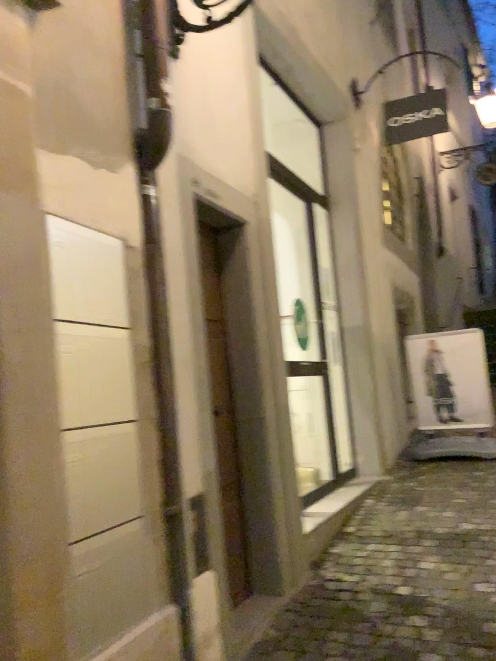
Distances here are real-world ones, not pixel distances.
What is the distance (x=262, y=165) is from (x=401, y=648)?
246 centimetres

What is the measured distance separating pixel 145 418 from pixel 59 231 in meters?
0.71

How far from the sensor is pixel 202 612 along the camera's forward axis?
231 centimetres

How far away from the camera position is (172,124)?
257 centimetres

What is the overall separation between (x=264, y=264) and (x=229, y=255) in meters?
0.22

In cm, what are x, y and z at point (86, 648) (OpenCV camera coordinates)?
(-45, 88, 175)

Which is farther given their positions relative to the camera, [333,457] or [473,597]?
[333,457]

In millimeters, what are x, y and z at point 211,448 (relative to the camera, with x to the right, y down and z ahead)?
(-152, 491, 2620)

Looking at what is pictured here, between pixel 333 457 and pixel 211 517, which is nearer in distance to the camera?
pixel 211 517

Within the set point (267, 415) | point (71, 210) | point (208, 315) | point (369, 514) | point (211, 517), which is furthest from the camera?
point (369, 514)

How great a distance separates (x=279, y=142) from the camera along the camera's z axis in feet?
15.8

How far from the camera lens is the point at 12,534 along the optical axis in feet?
5.15

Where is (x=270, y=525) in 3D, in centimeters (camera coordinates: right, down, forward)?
(12, 99, 319)

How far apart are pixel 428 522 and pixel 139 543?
2431mm

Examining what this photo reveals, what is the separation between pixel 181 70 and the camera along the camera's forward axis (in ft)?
8.85

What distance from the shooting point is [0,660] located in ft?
5.06

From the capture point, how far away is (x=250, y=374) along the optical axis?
10.9 feet

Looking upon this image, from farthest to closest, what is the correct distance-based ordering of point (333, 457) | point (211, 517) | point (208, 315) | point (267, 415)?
point (333, 457) → point (267, 415) → point (208, 315) → point (211, 517)

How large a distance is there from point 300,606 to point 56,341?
1.93m

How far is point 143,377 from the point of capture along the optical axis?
7.22 feet

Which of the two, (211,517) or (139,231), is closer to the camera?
(139,231)

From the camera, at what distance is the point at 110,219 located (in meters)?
2.12

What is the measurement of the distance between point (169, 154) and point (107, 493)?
1336 mm
